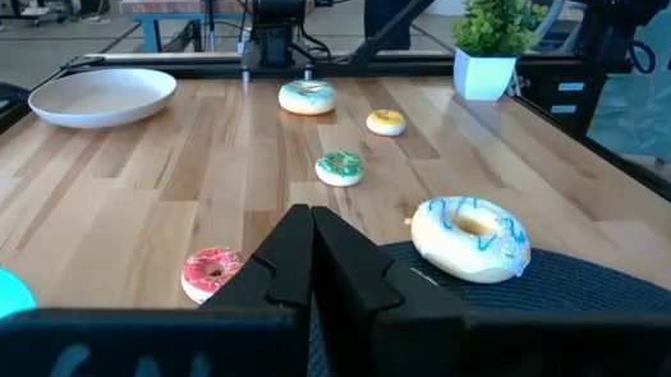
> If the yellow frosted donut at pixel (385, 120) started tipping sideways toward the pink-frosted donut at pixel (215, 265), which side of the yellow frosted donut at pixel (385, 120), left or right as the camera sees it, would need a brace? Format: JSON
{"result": "left"}
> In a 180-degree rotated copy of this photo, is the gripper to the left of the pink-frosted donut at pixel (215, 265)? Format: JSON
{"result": "yes"}
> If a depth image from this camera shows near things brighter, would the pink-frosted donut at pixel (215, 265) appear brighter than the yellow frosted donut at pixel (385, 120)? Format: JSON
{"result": "yes"}
